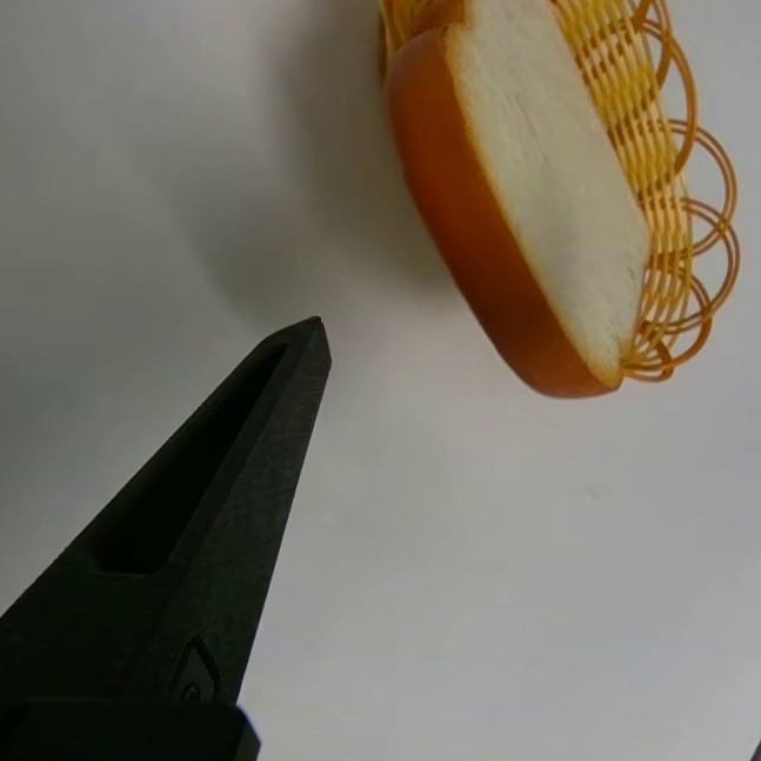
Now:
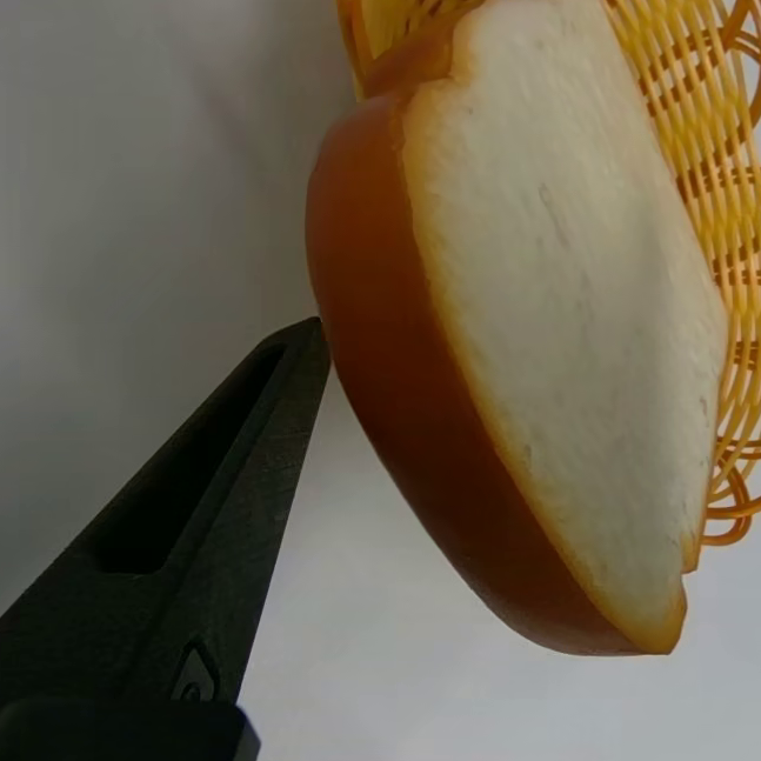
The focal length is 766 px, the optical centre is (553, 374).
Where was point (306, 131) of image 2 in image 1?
[341, 89]
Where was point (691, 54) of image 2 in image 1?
[611, 37]
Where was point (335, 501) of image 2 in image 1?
[369, 359]
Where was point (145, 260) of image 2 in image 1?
[239, 173]
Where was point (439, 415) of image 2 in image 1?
[471, 201]
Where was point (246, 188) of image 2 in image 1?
[303, 127]
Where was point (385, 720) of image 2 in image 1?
[408, 531]
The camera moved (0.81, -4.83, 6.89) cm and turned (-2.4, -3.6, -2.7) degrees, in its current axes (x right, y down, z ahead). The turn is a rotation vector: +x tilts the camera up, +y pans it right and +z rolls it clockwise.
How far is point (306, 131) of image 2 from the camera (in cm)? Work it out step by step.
Match in image 1: (341, 89)
Lens distortion: small
Corrected for the turn = (341, 89) rotated by (2.4, 3.6, 2.7) degrees = (403, 48)
Shift in x = 403 - 306 = 97 px
Pixels from centre = 403 - 553 = -150 px
Depth = (focal length × move right - pixels from centre × move ahead) / shift = (766 × 0.81 - (-150) × 6.89) / 97 = (620.46 - (-1033.5)) / 97 = 1653.96 / 97 = 17.1 cm
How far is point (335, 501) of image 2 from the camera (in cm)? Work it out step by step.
Match in image 1: (369, 359)
Lens distortion: small
Corrected for the turn = (369, 359) rotated by (2.4, 3.6, 2.7) degrees = (421, 320)
Shift in y = 320 - 501 = -181 px
Pixels from centre = 320 - 374 = -54 px
Depth = (focal length × move down - pixels from centre × move ahead) / shift = (766 × (-4.83) - (-54) × 6.89) / (-181) = (-3699.78 - (-372.06)) / (-181) = -3327.72 / (-181) = 18.4 cm
